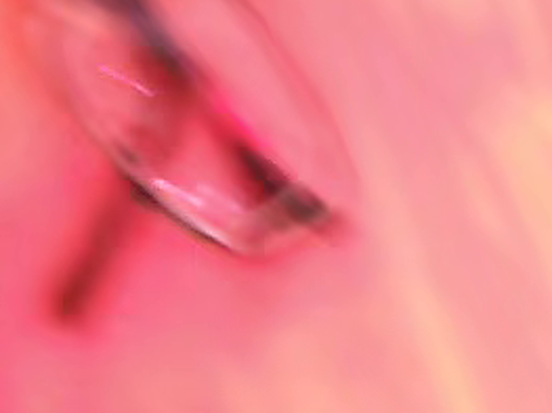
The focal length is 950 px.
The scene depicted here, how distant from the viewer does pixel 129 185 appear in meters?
0.154

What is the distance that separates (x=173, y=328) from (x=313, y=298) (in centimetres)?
2.7

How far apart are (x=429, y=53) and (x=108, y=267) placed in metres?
0.081

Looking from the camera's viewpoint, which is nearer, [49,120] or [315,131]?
[49,120]

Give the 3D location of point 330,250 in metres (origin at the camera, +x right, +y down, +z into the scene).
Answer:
(0.010, 0.008, 0.169)

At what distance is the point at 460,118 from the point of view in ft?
0.626

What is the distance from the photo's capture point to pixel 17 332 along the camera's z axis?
0.139 meters

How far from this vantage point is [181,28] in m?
0.166

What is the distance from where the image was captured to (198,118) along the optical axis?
0.163 metres

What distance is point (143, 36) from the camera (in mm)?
162

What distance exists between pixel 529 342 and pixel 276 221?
58 millimetres

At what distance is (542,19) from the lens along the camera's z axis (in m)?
0.208

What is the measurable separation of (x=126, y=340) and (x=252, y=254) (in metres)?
0.028

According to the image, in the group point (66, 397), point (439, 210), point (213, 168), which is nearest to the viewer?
point (66, 397)

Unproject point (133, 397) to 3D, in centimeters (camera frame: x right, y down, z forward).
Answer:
(-2.2, 3.0, 14.5)

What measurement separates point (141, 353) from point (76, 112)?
0.040m

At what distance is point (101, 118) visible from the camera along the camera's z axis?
154 mm

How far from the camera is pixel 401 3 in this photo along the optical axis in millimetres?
191

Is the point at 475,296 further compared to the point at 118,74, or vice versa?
the point at 475,296

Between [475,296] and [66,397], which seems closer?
[66,397]

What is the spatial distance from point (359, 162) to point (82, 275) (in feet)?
0.190

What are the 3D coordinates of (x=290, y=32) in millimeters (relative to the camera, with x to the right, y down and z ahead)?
(3, -31, 177)

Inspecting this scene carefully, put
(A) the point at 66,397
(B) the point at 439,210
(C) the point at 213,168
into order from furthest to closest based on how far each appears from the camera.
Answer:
(B) the point at 439,210 → (C) the point at 213,168 → (A) the point at 66,397
